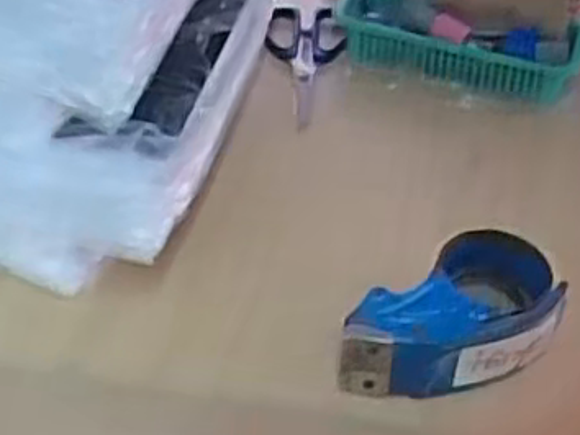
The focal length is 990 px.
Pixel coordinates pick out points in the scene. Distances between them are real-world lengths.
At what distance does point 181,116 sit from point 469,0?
0.404 m

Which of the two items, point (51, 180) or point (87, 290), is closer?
point (51, 180)

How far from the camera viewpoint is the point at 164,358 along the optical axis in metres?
0.683

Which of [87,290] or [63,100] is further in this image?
[87,290]

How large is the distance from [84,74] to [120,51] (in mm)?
26

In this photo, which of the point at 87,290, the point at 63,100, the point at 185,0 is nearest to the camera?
the point at 63,100

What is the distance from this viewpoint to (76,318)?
70.8cm

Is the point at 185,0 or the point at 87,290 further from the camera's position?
the point at 87,290

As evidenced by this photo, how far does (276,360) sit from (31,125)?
0.231 meters

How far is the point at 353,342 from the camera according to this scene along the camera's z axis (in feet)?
2.080

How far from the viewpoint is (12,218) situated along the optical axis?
0.687 meters

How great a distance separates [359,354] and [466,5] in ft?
1.453

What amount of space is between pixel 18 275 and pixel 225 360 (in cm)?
16.4

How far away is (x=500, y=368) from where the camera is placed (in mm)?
662

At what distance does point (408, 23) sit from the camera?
92.5cm

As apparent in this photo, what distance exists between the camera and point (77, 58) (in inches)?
22.61

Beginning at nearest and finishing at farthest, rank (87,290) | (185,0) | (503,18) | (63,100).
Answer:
(63,100) → (185,0) → (87,290) → (503,18)

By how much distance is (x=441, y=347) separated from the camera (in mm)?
634

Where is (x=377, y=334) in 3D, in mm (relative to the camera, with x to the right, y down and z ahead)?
(56, 75, 633)

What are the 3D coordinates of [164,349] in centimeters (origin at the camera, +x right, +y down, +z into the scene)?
(-8.3, 8.9, 69.0)

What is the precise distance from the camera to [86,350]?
68.7cm

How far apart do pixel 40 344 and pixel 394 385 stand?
24.1 cm

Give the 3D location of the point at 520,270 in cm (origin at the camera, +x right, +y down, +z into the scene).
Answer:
(17.0, 4.0, 71.8)
